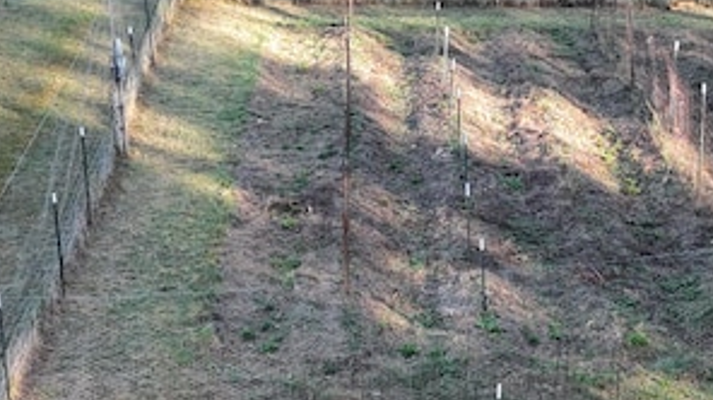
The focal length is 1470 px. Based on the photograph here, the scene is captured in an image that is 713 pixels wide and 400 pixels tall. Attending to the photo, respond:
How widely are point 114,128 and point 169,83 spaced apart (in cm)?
306

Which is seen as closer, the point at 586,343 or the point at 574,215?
the point at 586,343

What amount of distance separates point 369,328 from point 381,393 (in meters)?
1.17

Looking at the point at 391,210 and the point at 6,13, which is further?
the point at 6,13

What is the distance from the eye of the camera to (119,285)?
1443 cm

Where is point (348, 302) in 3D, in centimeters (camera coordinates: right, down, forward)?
(-8, 96, 1394)

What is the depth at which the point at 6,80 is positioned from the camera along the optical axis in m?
20.9

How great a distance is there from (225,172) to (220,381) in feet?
17.0

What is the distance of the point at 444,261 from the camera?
14805 mm

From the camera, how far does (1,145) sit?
1856 cm

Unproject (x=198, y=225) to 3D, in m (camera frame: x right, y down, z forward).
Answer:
(-1.66, 0.27, 15.80)

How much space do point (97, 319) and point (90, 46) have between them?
9.48 m

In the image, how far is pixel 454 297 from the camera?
14034mm

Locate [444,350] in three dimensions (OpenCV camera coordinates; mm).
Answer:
(782, 1341, 13085)

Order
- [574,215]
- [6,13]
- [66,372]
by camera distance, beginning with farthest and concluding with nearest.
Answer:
[6,13] > [574,215] > [66,372]

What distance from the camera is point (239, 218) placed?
1603cm

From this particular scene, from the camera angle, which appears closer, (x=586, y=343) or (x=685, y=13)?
(x=586, y=343)

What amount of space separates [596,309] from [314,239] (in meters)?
3.19

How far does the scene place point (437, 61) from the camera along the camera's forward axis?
21.3m

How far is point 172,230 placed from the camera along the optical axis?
1567 centimetres

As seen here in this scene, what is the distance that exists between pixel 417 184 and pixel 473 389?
472cm

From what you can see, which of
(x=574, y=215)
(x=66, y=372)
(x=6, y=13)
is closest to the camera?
(x=66, y=372)

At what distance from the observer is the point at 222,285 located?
1433 centimetres
